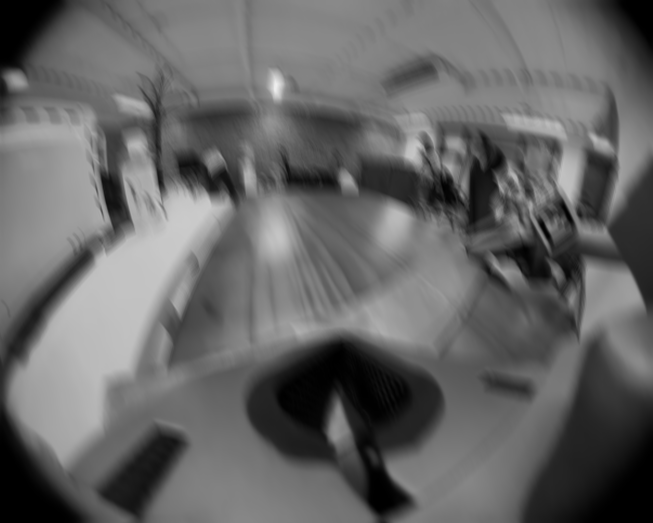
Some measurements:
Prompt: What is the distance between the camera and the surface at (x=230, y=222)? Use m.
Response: Roughly 0.33 m.

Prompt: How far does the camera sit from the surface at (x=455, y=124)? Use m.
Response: Roughly 2.93 m.

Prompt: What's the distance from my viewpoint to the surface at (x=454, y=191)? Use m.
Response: Roughly 2.81 m.

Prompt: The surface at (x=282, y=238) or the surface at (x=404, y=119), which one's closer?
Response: The surface at (x=282, y=238).

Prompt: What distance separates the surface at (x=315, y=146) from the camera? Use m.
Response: Roughly 3.95 m.

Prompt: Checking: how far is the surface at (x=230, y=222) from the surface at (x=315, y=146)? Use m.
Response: Roughly 4.75 m.

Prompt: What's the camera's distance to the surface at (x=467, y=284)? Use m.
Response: Roughly 0.18 m.

